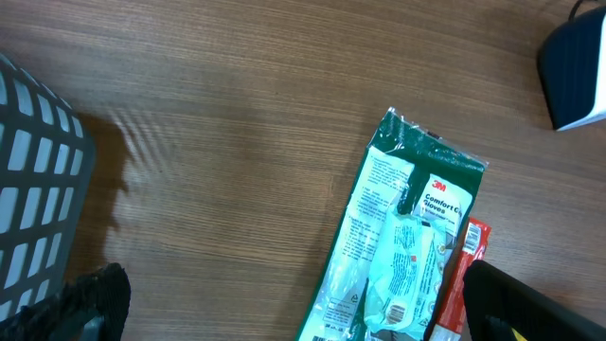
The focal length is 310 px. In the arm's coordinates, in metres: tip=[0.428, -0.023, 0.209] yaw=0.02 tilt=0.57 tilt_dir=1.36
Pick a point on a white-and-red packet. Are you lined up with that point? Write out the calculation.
White-and-red packet: at (449, 325)
Where the gripper would land: (271, 226)
Offset right in the image ≈ 0.187 m
Offset up in the image ≈ -0.104 m
Image right, in the arm's axes = (cos(yaw), sin(yaw)) = (cos(0.02), sin(0.02)) = (1.000, 0.020)
Image up, in the arm's axes = (-sin(yaw), cos(yaw)) = (-0.020, 1.000)
Move = offset right × image right + offset up × image up = 0.187 × (1.000, 0.020) + (-0.104) × (-0.020, 1.000) = (0.189, -0.100) m
Target = tip + move = (0.428, -0.023) + (0.189, -0.100) = (0.617, -0.123) m
Distance to move = √(0.189² + (-0.100)²) = 0.214 m
Lined up (within 0.02 m)? 0.214 ≥ 0.02, so no
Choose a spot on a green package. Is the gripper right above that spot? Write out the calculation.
Green package: at (419, 176)
Where the gripper would land: (271, 226)
Offset right in the image ≈ 0.155 m
Offset up in the image ≈ 0.052 m
Image right, in the arm's axes = (cos(yaw), sin(yaw)) = (cos(0.02), sin(0.02)) = (1.000, 0.020)
Image up, in the arm's axes = (-sin(yaw), cos(yaw)) = (-0.020, 1.000)
Move = offset right × image right + offset up × image up = 0.155 × (1.000, 0.020) + 0.052 × (-0.020, 1.000) = (0.154, 0.055) m
Target = tip + move = (0.428, -0.023) + (0.154, 0.055) = (0.582, 0.032) m
Distance to move = √(0.154² + 0.055²) = 0.164 m
Lined up (within 0.02 m)? 0.164 ≥ 0.02, so no
